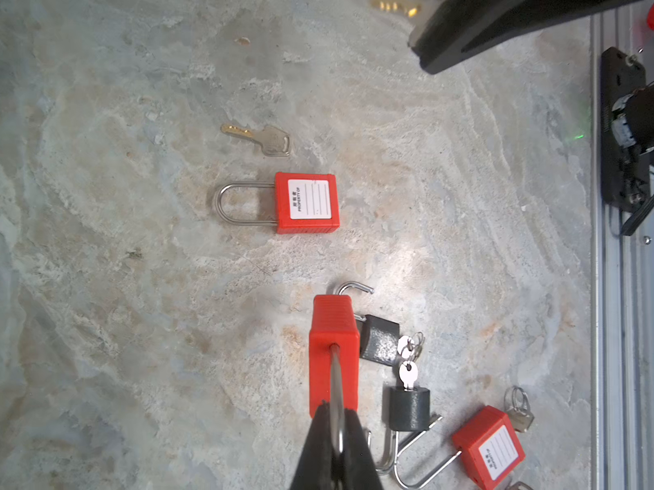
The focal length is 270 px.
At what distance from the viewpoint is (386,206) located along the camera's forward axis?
0.795ft

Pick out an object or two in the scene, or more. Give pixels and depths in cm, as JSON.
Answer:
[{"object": "red padlock", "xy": [334, 339], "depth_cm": 10.6}, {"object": "loose key", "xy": [266, 137], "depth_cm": 22.0}]

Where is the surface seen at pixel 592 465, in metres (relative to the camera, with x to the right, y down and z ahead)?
(0.266, 0.206, 0.260)

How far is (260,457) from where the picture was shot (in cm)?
18.0

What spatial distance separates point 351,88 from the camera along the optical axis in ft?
0.830

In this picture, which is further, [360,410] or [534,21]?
[360,410]

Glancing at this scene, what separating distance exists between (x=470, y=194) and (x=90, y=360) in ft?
1.068

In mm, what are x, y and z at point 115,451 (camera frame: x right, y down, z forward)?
(-128, 117, 160)

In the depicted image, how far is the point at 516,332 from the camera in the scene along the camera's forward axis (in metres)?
0.260

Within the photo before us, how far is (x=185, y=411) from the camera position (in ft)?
0.569

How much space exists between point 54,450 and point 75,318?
0.070m

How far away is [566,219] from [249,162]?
0.344 meters

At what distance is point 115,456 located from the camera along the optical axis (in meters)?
0.160

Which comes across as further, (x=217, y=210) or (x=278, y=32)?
(x=278, y=32)

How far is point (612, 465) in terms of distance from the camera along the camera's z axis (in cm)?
26.5

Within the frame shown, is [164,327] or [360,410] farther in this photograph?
[360,410]

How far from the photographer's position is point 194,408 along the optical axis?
17.5cm

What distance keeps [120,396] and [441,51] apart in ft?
0.788
